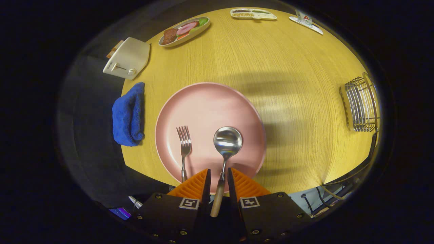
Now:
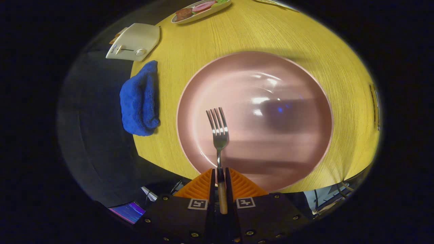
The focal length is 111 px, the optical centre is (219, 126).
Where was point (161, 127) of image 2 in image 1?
[145, 140]
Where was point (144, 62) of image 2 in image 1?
[134, 81]
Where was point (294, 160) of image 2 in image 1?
[245, 166]
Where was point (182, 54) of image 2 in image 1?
[163, 79]
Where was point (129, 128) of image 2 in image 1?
[118, 139]
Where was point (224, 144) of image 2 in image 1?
[189, 153]
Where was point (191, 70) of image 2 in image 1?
[168, 95]
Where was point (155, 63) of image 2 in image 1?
[143, 85]
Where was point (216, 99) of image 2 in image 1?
[183, 119]
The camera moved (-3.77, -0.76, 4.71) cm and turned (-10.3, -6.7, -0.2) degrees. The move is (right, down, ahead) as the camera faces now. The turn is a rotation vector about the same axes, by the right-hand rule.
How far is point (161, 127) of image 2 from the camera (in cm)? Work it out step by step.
In image 1: (145, 140)
Lens distortion: too large to triangulate
Depth by eye ~ 23.2 cm
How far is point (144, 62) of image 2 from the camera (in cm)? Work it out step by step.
In image 1: (134, 81)
Lens distortion: too large to triangulate
Depth by eye ~ 22.9 cm
